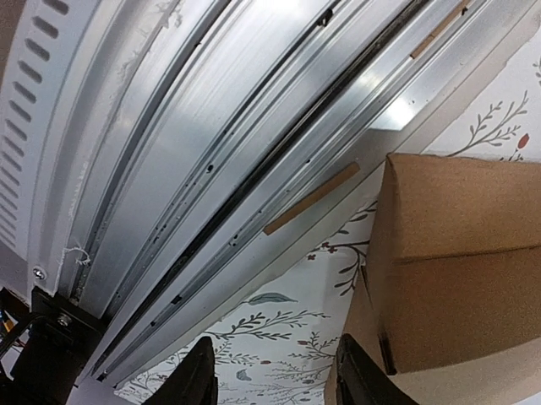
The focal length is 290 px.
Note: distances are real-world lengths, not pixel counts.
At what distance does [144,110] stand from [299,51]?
62mm

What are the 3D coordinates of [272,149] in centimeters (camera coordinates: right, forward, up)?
(0.0, 11.1, 2.0)

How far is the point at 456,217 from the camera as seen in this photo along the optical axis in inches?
4.55

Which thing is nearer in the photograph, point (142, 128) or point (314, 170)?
point (142, 128)

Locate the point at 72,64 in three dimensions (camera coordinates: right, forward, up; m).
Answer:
(-0.080, 0.088, 0.055)

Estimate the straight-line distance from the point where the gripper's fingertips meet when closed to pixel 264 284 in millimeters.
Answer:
59

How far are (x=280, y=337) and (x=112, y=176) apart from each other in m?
0.15

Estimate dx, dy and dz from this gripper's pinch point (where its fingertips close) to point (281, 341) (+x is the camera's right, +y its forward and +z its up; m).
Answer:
(0.006, 0.092, -0.045)

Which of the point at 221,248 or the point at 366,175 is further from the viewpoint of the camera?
the point at 221,248

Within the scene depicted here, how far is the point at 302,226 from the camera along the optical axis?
5.64 inches

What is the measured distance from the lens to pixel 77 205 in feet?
0.41

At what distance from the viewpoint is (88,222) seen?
0.13 m

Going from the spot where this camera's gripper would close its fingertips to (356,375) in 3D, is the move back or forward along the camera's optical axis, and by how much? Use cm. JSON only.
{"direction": "back", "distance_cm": 2.6}

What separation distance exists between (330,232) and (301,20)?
90 millimetres

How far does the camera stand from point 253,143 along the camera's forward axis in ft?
0.35

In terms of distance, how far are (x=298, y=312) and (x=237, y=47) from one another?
14.4 centimetres

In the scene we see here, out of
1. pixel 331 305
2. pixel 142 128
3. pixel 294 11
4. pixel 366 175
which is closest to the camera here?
pixel 294 11

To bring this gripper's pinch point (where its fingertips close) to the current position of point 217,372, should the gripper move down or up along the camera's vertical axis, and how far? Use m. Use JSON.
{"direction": "down", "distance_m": 0.100}

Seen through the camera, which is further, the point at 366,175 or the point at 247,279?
the point at 247,279

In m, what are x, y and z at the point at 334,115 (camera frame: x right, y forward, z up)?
(0.026, 0.113, 0.035)

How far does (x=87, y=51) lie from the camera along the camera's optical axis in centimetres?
8.5

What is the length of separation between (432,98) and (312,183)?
0.217 ft

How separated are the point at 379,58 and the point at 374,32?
0.054 ft

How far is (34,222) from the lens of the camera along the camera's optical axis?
13.5cm

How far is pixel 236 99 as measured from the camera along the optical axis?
98 millimetres

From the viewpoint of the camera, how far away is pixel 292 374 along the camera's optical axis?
21.8 centimetres

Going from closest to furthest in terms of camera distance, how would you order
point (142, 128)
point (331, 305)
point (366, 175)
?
point (142, 128)
point (366, 175)
point (331, 305)
